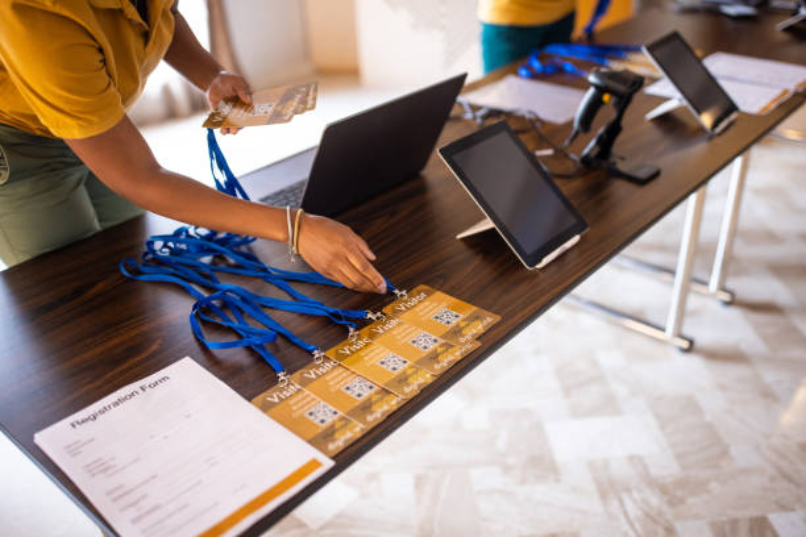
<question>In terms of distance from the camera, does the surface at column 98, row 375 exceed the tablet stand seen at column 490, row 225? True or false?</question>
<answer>False</answer>
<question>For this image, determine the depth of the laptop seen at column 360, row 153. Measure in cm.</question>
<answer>134.2cm</answer>
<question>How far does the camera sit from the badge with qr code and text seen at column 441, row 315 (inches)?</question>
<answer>47.5in</answer>
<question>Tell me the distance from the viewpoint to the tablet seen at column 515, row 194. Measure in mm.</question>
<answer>1331mm</answer>
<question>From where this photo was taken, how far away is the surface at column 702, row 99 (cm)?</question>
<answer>166.2cm</answer>
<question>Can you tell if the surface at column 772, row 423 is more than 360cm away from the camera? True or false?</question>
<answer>False</answer>
